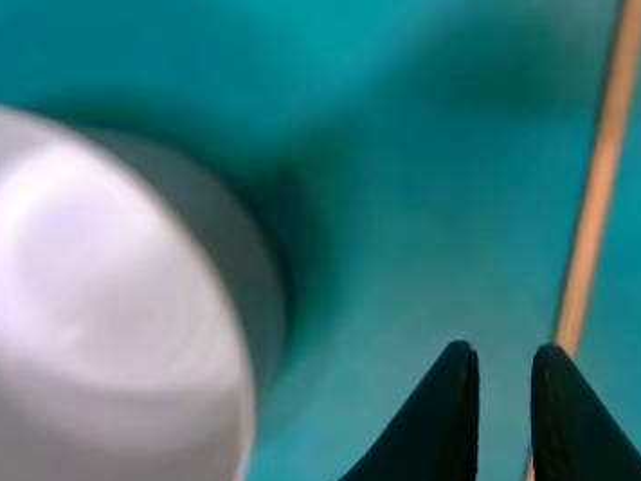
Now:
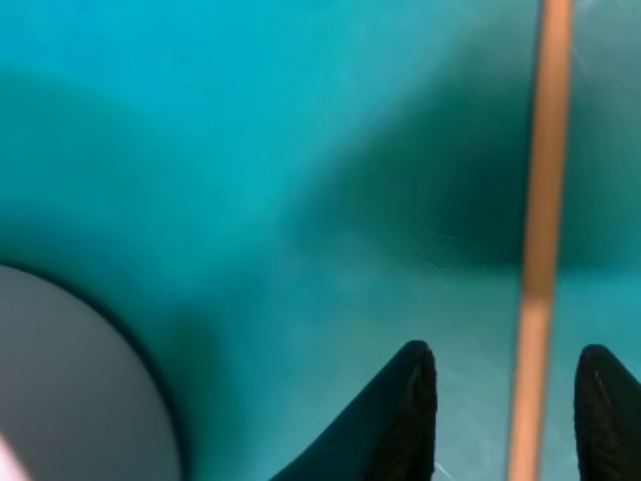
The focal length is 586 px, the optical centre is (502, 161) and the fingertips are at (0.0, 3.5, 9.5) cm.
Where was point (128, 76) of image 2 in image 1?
out of view
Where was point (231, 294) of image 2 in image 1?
[325, 136]
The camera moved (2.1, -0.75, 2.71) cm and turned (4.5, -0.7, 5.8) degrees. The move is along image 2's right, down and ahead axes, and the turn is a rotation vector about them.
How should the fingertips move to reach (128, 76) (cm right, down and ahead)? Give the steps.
In image 1: out of view, so can't triangulate
Estimated depth ≈ 13.2 cm
Right of the camera = (x - centre x) · depth / focal length = (128 - 502) · 13.2 / 586 = -8.4 cm
Down from the camera = (y - centre y) · depth / focal length = (76 - 161) · 13.2 / 586 = -1.9 cm
From the fingertips = (right, down, depth) - fingertips = (-8.4, -1.9, 13.2) - (0.0, 3.5, 9.5) = (-8.4, -5.4, 3.7) cm
Between the fingers? no
